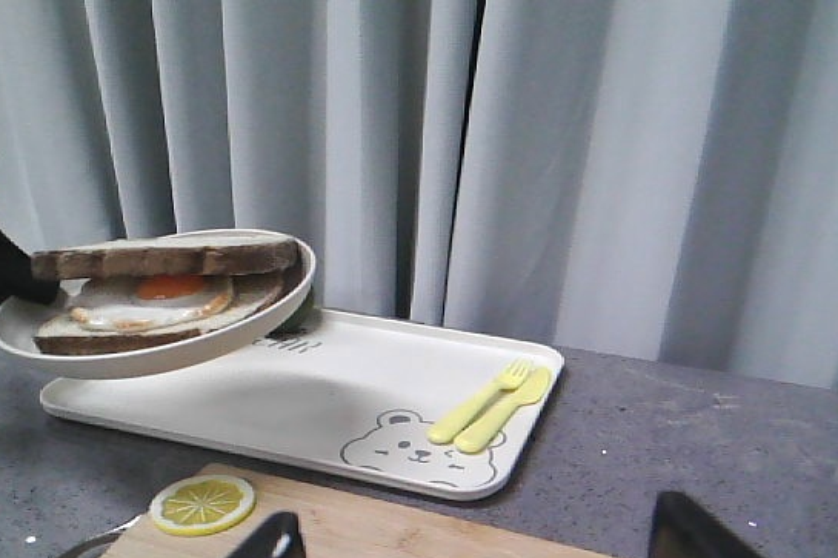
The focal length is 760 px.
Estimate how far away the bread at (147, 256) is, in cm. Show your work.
Actual size ≈ 15.6 cm
Endpoints: (31, 260), (297, 251)
Size in the image = √((297 - 31)² + (260 - 251)²) = 266 px
Depth = focal length × actual size / size in the image = 760 × 15.6 / 266 = 44.6 cm
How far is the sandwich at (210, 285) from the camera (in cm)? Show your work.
Actual size ≈ 14.1 cm
Endpoints: (64, 302), (298, 276)
Size in the image = √((298 - 64)² + (302 - 276)²) = 235 px
Depth = focal length × actual size / size in the image = 760 × 14.1 / 235 = 45.6 cm
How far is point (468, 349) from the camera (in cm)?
73.1
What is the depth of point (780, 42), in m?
0.647
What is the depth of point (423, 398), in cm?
63.3
